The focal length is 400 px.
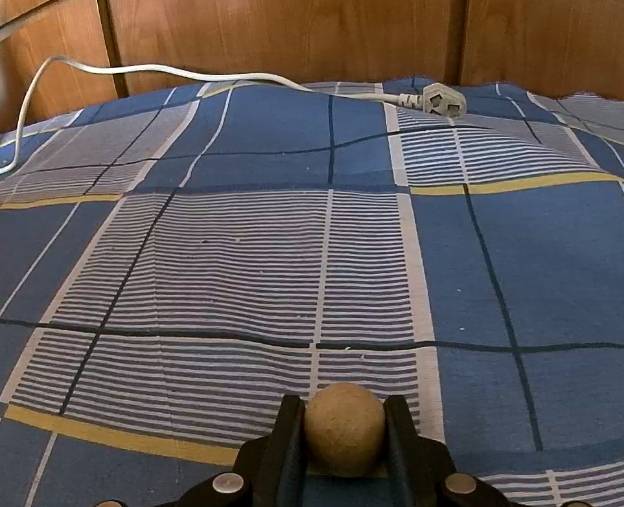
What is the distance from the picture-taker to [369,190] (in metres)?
0.220

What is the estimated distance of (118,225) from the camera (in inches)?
8.35

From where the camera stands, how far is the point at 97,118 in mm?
367

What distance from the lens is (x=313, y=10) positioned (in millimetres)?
357

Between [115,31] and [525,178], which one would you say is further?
[115,31]

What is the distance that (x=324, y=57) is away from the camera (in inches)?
15.30

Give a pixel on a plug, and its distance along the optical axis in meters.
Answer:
[439, 101], 0.284 meters

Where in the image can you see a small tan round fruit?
(344,436)

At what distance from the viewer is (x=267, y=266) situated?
0.177 m

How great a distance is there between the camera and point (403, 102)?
30.1 cm

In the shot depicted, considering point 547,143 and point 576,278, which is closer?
point 576,278

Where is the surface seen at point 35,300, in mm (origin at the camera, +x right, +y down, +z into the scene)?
(-144, 19, 170)

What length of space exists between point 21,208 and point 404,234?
27.6 cm

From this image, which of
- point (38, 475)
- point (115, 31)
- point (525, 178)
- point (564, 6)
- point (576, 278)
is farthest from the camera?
point (115, 31)

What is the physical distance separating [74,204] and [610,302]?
1.047ft

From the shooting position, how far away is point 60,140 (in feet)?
1.119

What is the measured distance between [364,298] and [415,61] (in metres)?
0.331

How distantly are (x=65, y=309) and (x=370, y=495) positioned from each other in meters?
0.157

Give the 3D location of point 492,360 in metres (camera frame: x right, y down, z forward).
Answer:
(0.065, 0.038, 0.129)
